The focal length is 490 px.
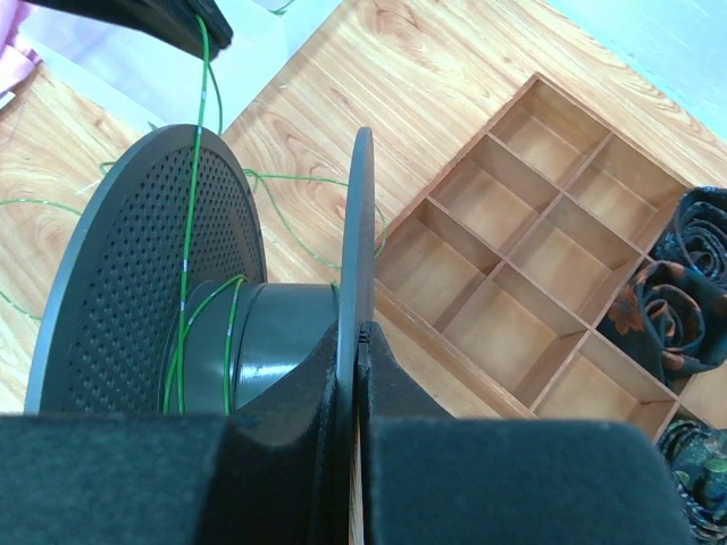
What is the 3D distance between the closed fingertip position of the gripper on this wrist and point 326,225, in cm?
29.8

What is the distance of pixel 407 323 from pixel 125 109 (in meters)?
0.303

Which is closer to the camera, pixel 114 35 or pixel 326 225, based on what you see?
pixel 326 225

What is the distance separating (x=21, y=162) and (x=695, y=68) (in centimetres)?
64.5

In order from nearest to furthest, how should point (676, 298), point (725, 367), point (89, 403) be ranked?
point (89, 403) → point (676, 298) → point (725, 367)

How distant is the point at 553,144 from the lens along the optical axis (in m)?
0.476

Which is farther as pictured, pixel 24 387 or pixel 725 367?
pixel 725 367

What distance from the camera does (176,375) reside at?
15.4 cm

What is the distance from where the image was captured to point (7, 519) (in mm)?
30

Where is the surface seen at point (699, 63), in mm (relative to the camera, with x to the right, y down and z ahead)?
(330, -206, 465)

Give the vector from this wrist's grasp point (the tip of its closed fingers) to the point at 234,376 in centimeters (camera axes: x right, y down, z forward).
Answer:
(-3.9, 1.5, 0.8)

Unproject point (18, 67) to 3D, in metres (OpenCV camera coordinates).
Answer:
(-0.319, -0.190, 0.456)

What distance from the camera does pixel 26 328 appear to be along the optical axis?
0.396 meters

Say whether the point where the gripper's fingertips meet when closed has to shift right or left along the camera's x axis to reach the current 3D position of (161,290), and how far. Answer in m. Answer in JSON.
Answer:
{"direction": "left", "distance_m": 0.060}

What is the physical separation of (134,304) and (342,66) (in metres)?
0.419

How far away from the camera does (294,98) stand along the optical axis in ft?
1.567

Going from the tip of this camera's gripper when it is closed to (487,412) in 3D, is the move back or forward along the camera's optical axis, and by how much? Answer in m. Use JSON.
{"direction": "forward", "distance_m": 0.249}

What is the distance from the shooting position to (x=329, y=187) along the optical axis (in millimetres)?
449

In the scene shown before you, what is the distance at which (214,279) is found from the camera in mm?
186

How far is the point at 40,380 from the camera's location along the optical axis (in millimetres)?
105

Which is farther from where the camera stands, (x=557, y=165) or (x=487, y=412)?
(x=557, y=165)

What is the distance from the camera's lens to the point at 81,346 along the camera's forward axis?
0.116 metres

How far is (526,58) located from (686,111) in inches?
7.04

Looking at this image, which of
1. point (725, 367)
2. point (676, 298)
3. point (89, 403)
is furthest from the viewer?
point (725, 367)

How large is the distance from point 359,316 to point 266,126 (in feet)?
1.265

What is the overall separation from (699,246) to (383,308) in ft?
0.941

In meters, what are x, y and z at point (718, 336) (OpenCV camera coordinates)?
(0.273, 0.049, 0.366)
